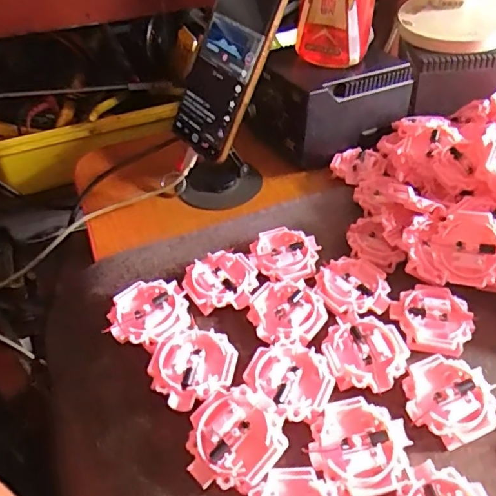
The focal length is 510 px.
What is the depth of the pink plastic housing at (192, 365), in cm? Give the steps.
Opposite edges: (152, 388), (229, 341)
Real span ≈ 5.8 cm
Apparent span = sqrt((229 - 152)^2 + (388 - 341)^2) = 90 px
Distance = focal length * real span / apparent span = 510 * 5.8 / 90 = 32.9 cm
